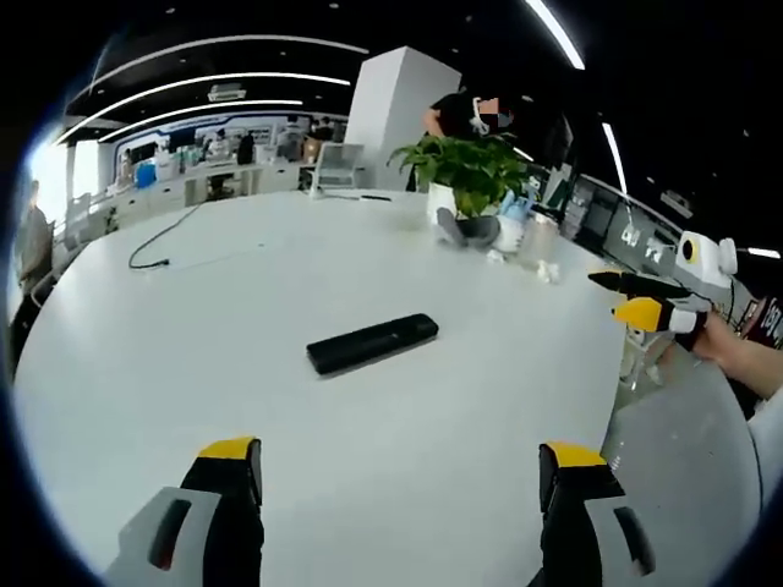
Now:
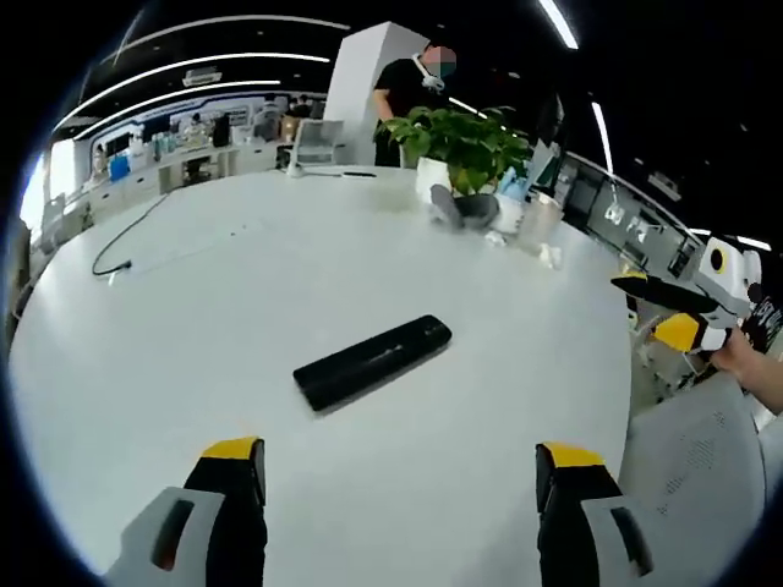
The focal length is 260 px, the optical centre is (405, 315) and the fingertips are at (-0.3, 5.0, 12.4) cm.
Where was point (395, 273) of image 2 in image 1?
[399, 282]
